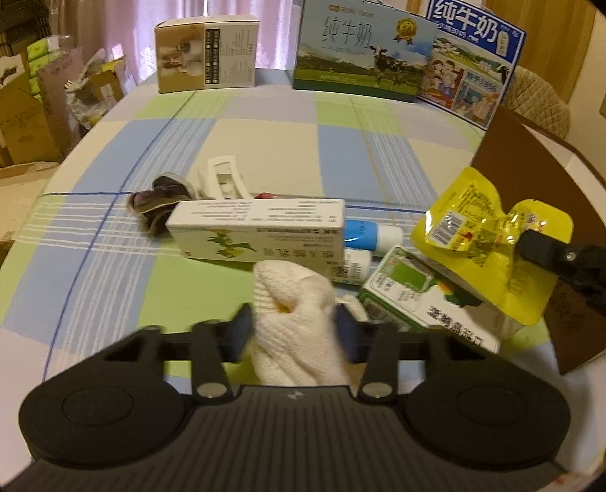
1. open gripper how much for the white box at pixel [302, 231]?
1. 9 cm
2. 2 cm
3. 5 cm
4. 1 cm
3
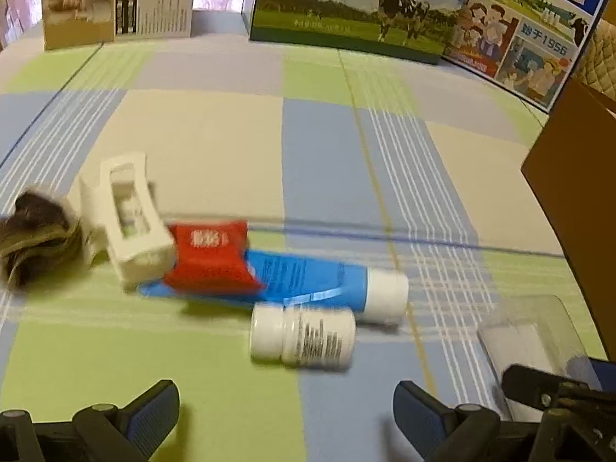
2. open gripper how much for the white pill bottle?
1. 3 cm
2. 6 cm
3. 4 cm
1
